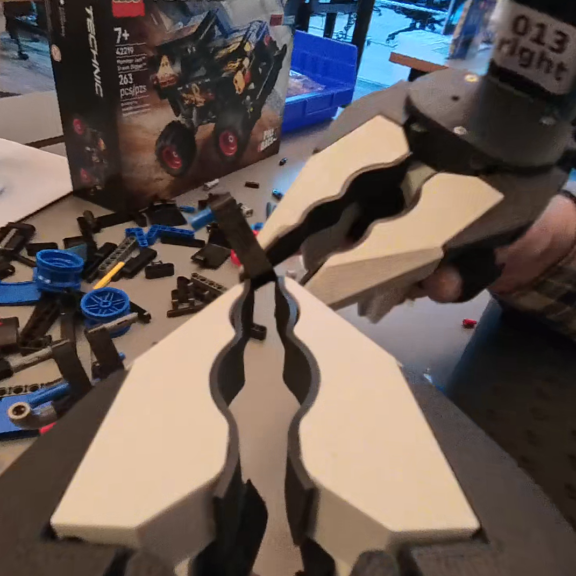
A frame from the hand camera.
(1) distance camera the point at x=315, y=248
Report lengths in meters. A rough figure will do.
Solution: 0.20 m
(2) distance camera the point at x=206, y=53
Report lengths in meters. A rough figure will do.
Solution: 0.41 m
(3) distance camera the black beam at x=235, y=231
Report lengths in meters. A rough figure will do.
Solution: 0.14 m
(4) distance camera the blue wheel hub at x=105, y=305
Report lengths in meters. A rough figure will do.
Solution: 0.29 m
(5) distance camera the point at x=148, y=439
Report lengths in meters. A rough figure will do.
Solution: 0.07 m
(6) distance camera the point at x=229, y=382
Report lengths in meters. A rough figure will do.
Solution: 0.10 m
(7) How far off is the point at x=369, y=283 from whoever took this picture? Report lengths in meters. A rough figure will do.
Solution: 0.16 m
